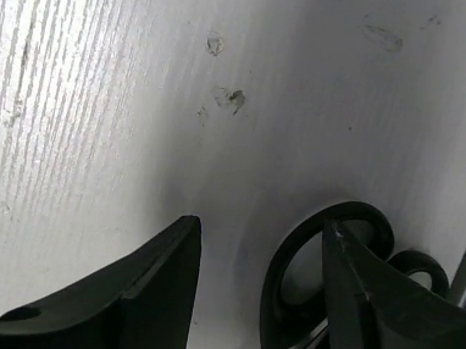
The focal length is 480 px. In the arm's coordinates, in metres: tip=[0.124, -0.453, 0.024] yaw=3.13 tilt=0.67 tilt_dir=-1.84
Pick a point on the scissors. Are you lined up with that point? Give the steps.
Scissors: pixel (292, 328)
Where the gripper would land if lowered straight down: (255, 221)
Offset right in the image ≈ 0.011 m
Offset up in the image ≈ -0.038 m
Image right, in the arm's axes = (cos(yaw), sin(yaw)) = (cos(3.13), sin(3.13)) = (-1.000, 0.012)
Image up, in the arm's axes = (-sin(yaw), cos(yaw)) = (-0.012, -1.000)
Move = offset right × image right + offset up × image up = 0.011 × (-1.000, 0.012) + (-0.038) × (-0.012, -1.000) = (-0.011, 0.038) m
New position = tip + move = (0.124, -0.453) + (-0.011, 0.038) = (0.113, -0.415) m
Distance to move = √((-0.011)² + 0.038²) = 0.040 m
Lined up (within 0.02 m)? 0.040 ≥ 0.02, so no
